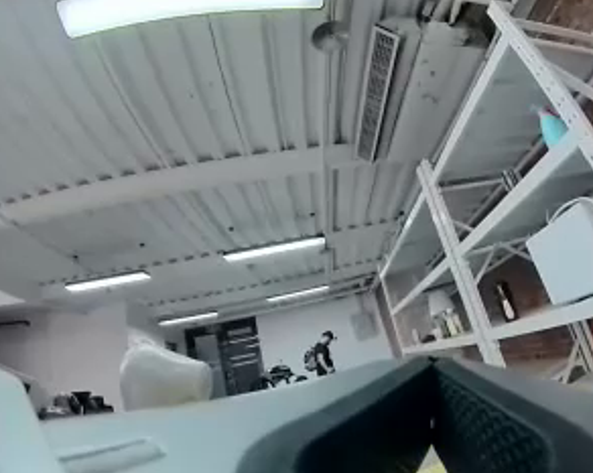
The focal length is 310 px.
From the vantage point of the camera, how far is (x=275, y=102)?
2230 millimetres

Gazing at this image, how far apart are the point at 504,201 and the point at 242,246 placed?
3.94m

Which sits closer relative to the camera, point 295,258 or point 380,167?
point 380,167

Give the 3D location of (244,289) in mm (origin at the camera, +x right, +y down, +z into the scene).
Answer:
(-973, 967, 6076)

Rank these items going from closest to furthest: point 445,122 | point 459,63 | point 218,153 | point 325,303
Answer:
point 459,63 < point 445,122 < point 218,153 < point 325,303

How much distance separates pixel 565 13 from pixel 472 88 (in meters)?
0.81

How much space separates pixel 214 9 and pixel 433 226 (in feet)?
6.06

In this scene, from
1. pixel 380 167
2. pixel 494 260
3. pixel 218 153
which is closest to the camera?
pixel 494 260

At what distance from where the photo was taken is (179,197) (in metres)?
3.26

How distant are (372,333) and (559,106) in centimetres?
561.0

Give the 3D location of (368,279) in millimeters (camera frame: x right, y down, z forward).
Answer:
(1304, 817, 5716)

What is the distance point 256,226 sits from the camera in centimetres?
401.4

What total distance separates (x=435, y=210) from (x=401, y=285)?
2.76 metres

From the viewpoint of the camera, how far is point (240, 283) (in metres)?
5.90

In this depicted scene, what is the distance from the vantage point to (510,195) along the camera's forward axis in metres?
0.81

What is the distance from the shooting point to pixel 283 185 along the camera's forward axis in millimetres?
3273

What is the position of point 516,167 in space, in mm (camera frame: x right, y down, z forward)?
(1241, -404, 1420)

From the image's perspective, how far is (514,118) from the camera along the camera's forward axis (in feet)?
3.35

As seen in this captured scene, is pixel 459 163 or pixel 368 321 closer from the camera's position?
pixel 459 163

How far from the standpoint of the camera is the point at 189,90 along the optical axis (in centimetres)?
207.3

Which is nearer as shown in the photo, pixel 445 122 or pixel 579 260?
pixel 579 260

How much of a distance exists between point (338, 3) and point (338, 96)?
0.77m

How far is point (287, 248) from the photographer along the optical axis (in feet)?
12.19
